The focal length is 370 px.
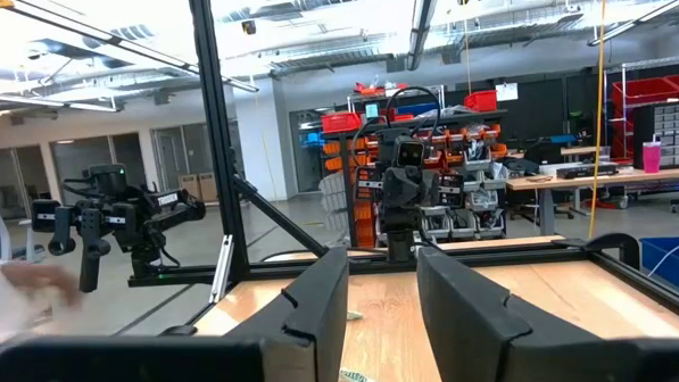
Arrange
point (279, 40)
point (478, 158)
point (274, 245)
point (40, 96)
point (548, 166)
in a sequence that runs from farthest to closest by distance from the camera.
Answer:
point (40, 96)
point (279, 40)
point (274, 245)
point (548, 166)
point (478, 158)

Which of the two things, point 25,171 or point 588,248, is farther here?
point 25,171

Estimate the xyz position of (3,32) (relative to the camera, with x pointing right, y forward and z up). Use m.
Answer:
(-3.284, 3.662, 1.551)

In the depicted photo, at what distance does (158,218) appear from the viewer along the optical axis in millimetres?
845

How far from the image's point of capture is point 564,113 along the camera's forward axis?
4.15 m

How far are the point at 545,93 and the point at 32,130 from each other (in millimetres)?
6592

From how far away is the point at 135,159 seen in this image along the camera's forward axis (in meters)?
5.13

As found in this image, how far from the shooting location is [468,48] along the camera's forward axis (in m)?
4.88

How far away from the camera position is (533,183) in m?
2.11

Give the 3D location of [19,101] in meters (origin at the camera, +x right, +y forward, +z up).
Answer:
(-4.117, 4.780, 1.148)

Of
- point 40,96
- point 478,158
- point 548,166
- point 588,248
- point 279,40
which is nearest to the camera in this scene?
point 588,248

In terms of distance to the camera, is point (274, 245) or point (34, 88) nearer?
point (274, 245)

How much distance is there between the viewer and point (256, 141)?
5482mm

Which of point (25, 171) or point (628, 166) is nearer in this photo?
point (628, 166)

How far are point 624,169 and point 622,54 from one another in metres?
3.41

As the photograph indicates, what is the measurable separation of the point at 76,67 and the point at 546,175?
540.7cm

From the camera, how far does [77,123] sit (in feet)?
16.57

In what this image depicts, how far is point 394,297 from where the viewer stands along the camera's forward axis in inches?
25.08

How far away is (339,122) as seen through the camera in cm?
270.9

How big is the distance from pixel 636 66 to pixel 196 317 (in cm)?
543.8

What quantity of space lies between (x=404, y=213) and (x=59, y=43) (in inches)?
192.55

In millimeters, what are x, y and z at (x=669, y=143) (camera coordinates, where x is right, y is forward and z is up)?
(1882, 2060, 269)

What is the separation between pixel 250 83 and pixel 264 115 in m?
0.48
